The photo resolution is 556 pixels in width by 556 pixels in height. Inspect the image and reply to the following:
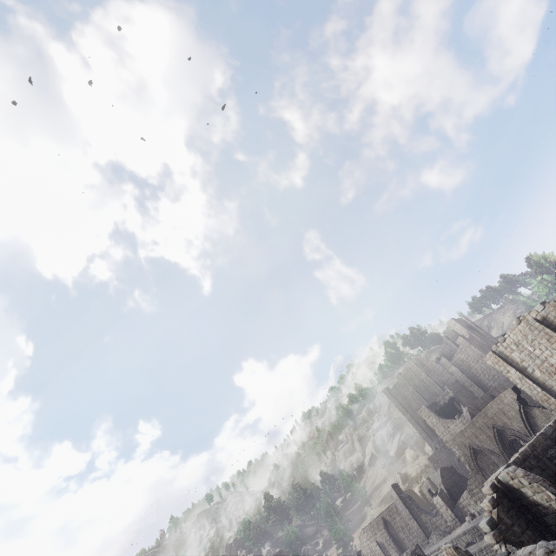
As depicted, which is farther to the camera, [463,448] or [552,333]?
[463,448]

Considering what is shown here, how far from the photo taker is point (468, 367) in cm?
4712

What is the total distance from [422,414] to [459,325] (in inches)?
743

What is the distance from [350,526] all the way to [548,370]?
85.9 m

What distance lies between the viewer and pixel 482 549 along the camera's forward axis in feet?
78.9

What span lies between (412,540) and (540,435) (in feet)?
85.4

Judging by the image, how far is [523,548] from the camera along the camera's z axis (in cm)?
721

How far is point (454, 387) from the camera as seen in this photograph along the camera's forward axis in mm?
43250

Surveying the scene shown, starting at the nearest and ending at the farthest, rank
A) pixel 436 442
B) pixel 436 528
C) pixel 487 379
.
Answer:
pixel 436 528, pixel 487 379, pixel 436 442

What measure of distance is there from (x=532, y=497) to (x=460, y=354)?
36.1 m

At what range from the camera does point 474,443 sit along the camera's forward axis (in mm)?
29000

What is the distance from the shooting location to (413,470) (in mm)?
71625

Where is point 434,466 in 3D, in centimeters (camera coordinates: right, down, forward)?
(2706, 3260, 4797)

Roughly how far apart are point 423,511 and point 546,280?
45.0 metres

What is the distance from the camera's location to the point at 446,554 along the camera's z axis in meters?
15.7

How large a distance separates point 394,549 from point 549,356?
33731 mm

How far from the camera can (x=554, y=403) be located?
22328 millimetres

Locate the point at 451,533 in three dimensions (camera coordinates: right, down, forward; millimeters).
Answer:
(18869, 27854, 30266)

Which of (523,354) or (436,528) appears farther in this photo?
(436,528)

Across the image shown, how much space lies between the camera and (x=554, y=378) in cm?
2209

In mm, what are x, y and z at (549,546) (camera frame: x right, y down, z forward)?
(6046, 5988, 6191)

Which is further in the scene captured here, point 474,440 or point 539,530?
point 474,440

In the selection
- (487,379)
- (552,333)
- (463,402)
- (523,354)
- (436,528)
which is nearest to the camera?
(552,333)
